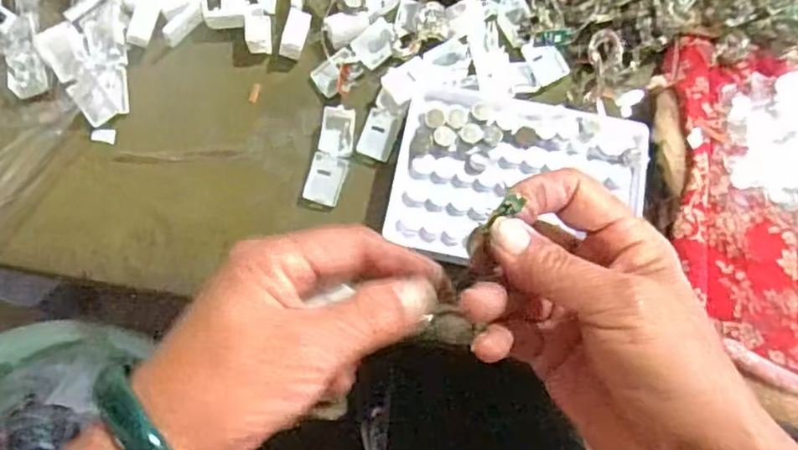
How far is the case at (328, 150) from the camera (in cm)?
37.7
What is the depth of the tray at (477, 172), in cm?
35.9
